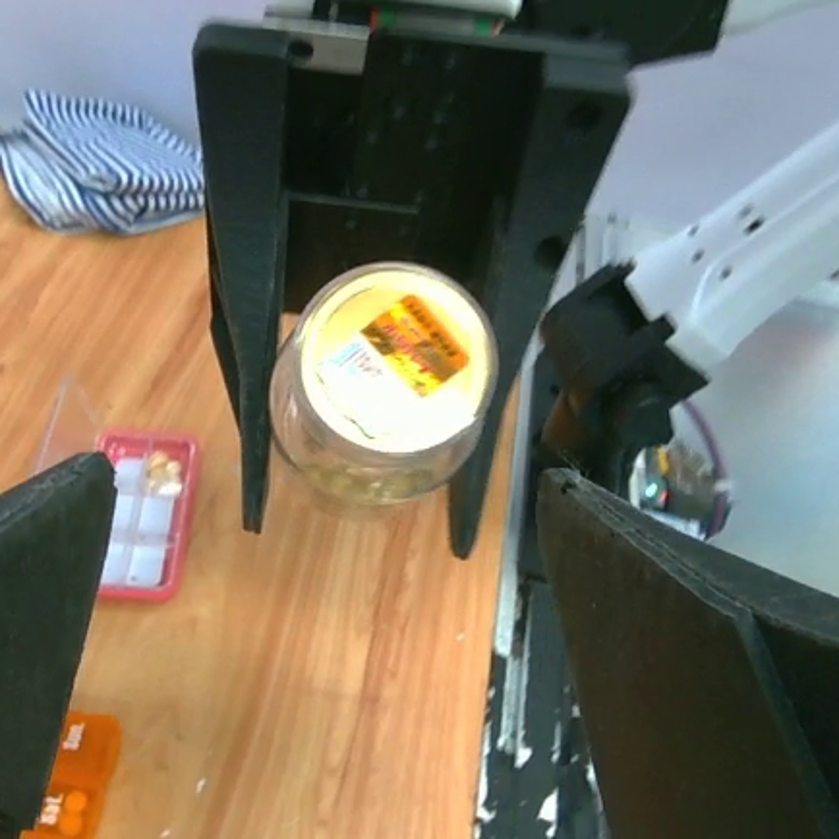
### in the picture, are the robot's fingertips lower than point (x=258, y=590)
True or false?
False.

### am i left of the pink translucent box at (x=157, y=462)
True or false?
False.

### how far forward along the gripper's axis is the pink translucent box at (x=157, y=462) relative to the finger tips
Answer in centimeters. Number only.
18.9

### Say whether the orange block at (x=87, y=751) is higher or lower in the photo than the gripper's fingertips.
Lower.

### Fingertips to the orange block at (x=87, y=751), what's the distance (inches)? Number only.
11.4

